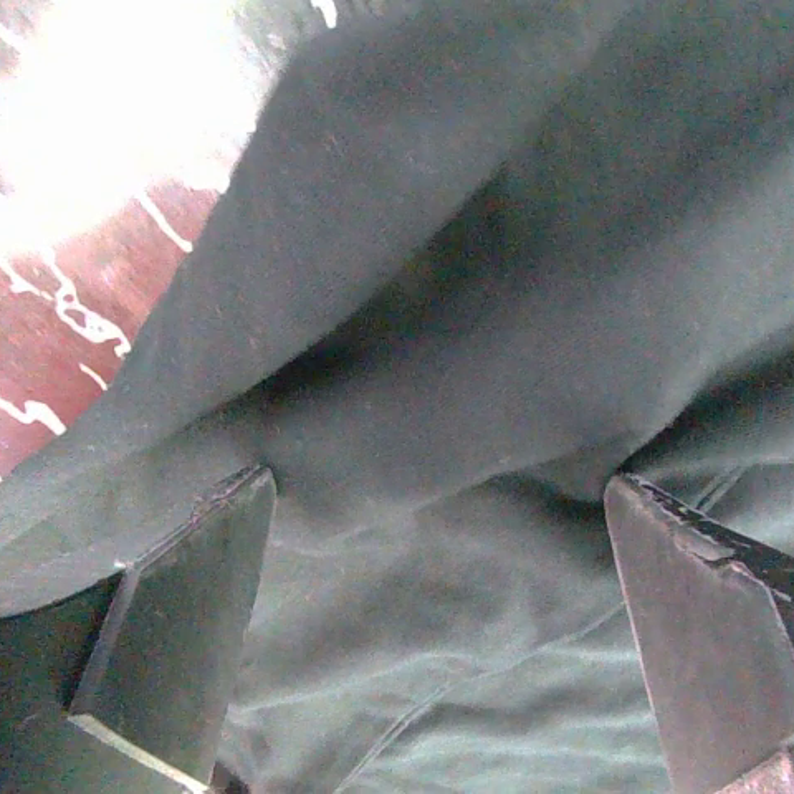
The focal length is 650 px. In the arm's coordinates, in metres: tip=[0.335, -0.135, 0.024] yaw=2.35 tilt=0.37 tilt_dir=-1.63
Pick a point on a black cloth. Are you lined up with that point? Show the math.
Black cloth: pixel (535, 247)
Where the gripper would land: (439, 485)
Gap right in the picture ~ 0.017 m
Gap up in the picture ~ 0.057 m
Picture right, in the arm's axes = (cos(yaw), sin(yaw)) = (cos(2.35), sin(2.35)) = (-0.703, 0.711)
Picture up, in the arm's axes = (-sin(yaw), cos(yaw)) = (-0.711, -0.703)
Move = gap right * picture right + gap up * picture up = 0.017 * (-0.703, 0.711) + 0.057 * (-0.711, -0.703) = (-0.052, -0.028) m
Goal = tip + move = (0.335, -0.135) + (-0.052, -0.028) = (0.283, -0.163) m
Length of the move = sqrt((-0.052)**2 + (-0.028)**2) = 0.059 m
Lined up (within 0.02 m)? 0.059 >= 0.02, so no
